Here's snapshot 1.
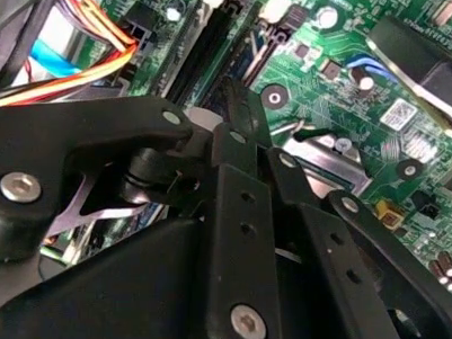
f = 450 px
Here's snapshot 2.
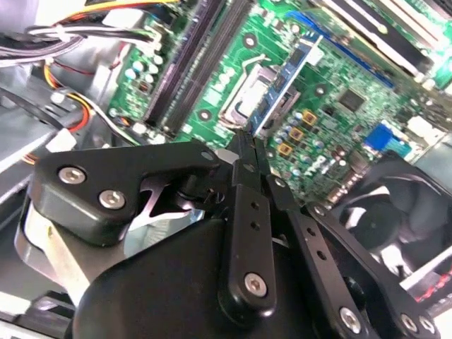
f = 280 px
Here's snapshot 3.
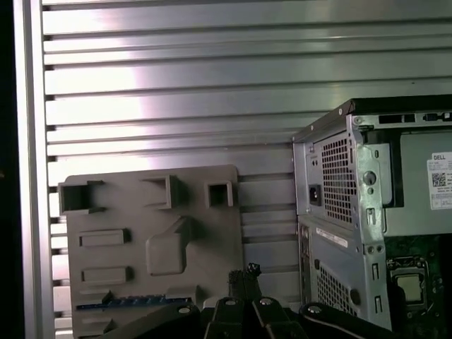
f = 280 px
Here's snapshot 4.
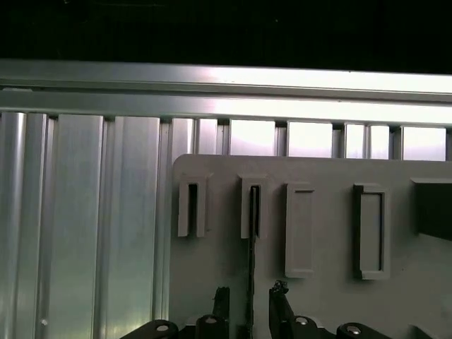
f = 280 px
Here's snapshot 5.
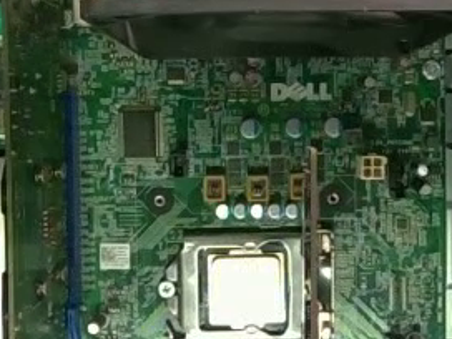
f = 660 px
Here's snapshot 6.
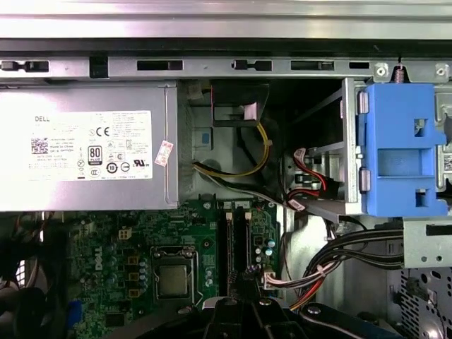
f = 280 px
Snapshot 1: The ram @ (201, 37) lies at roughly 16 centimeters from the camera.
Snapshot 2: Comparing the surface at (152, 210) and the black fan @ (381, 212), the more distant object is the black fan @ (381, 212).
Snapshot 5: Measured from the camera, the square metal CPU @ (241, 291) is 28 centimeters away.
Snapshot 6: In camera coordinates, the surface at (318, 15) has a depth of 16 centimeters.
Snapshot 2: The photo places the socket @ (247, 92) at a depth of 25 centimeters.
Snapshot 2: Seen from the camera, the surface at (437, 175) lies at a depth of 21 centimeters.
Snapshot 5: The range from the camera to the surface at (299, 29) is 19 centimeters.
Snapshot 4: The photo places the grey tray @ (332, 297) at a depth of 17 centimeters.
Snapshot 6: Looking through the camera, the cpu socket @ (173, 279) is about 31 centimeters away.
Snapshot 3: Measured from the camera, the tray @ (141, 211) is 35 centimeters away.
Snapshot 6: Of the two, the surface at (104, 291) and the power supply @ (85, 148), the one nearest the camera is the power supply @ (85, 148).
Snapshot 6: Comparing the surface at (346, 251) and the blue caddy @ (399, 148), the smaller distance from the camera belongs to the blue caddy @ (399, 148).
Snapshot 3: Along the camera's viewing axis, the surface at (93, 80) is 36 centimeters out.
